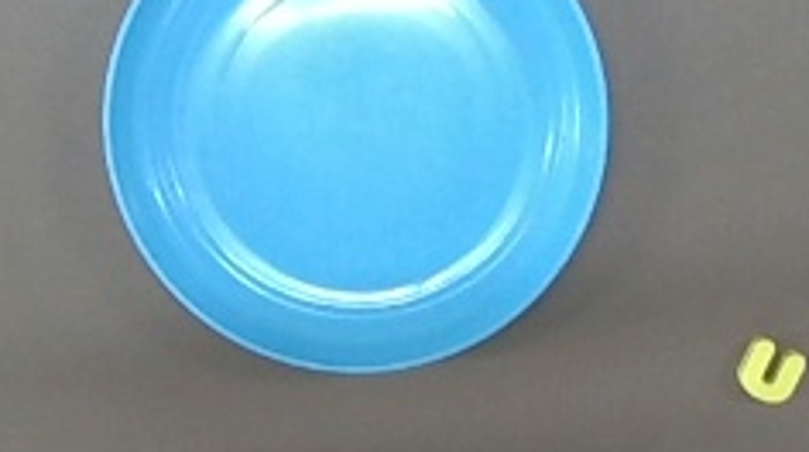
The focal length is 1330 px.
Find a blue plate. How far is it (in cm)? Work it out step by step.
Pixel: (354, 73)
Opposite edges: (107, 121), (605, 121)
Apparent size = 605 - 107 = 498 px
True size ≈ 19.5 cm
Distance = focal length × true size / apparent size = 1330 × 19.5 / 498 = 52.1 cm
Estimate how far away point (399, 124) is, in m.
0.54
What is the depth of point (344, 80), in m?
0.54
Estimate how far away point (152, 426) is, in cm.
56.3
